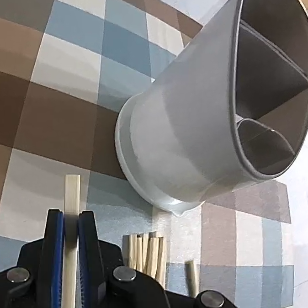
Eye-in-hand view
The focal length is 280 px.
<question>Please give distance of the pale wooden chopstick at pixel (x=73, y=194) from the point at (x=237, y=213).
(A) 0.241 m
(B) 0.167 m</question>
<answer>A</answer>
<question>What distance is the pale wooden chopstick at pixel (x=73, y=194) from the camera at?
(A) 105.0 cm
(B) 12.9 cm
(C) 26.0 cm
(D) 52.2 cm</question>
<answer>B</answer>
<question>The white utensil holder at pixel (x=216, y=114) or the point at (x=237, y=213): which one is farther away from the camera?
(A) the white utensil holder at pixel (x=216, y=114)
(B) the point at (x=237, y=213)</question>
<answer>B</answer>
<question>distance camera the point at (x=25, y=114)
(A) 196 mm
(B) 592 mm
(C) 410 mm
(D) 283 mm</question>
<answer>A</answer>
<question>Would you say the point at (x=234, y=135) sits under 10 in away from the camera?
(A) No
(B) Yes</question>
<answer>B</answer>
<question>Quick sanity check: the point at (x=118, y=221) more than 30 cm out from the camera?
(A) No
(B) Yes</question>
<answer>A</answer>
